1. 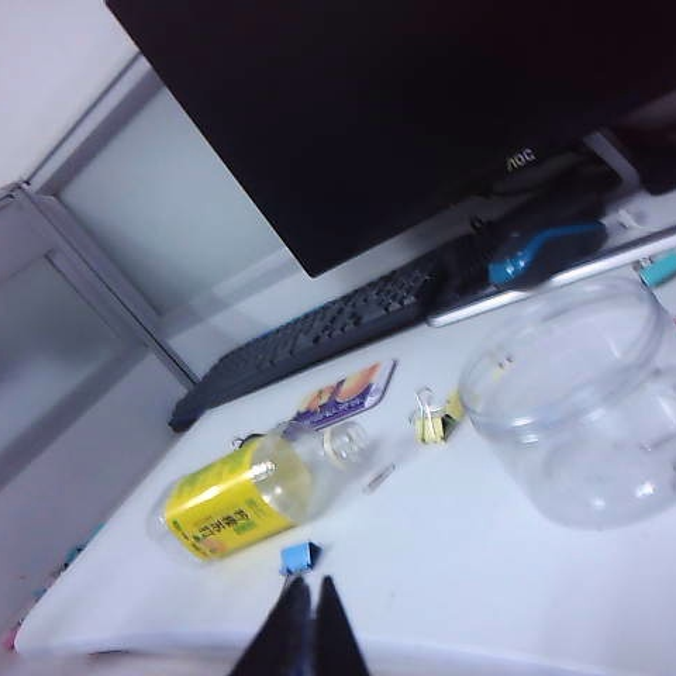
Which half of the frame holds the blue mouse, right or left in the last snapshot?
Right.

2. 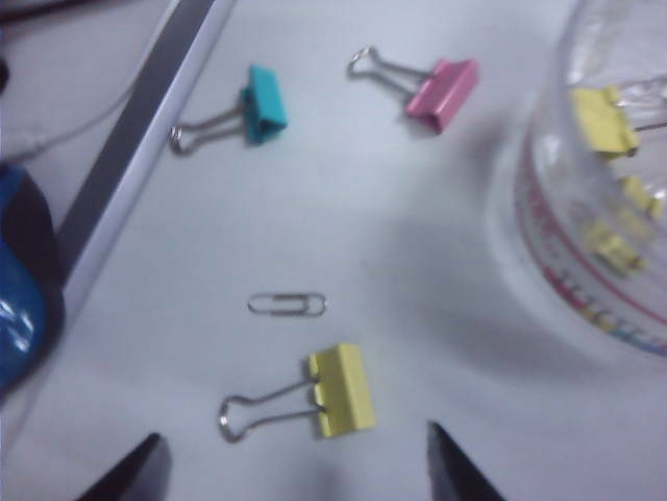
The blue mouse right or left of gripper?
Left.

